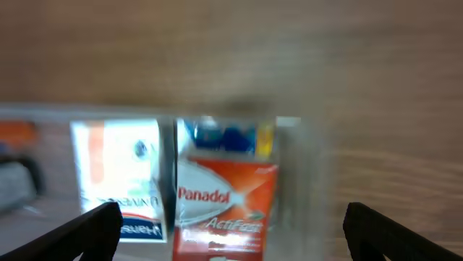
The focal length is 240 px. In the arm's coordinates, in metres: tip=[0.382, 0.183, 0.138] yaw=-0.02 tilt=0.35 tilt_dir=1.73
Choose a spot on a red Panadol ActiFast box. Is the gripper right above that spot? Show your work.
Red Panadol ActiFast box: at (228, 191)
Spot straight below the gripper: (236, 169)
Offset right in the image ≈ -0.006 m
Offset up in the image ≈ -0.017 m
Image right, in the arm's axes = (cos(yaw), sin(yaw)) = (cos(-0.02), sin(-0.02)) = (1.000, -0.020)
Image up, in the arm's axes = (-sin(yaw), cos(yaw)) = (0.020, 1.000)
Move = offset right · image right + offset up · image up = -0.006 · (1.000, -0.020) + (-0.017) · (0.020, 1.000) = (-0.006, -0.017) m
New position = tip + move = (0.382, 0.183) + (-0.006, -0.017) = (0.376, 0.166) m
Length of the move = √((-0.006)² + (-0.017)²) = 0.018 m
Lined up (within 0.02 m)? 0.018 < 0.02, so yes
